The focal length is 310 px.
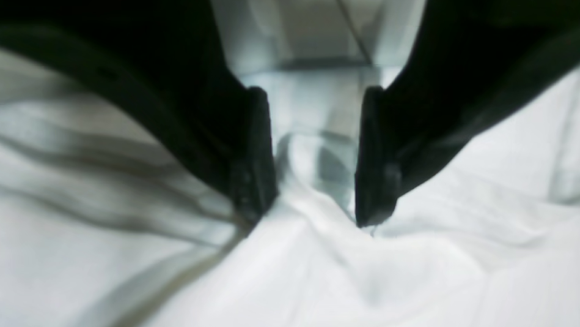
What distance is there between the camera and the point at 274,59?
118 millimetres

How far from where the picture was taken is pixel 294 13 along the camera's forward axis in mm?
116

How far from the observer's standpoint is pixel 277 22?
0.379ft

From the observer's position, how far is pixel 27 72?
0.11m

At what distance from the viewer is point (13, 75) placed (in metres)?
0.11

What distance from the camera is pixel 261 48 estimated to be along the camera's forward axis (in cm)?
11.7

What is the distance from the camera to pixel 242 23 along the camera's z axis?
0.11 m

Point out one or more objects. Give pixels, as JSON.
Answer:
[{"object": "plain sleeve hem", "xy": [579, 131]}]

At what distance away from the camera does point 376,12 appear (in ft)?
0.40
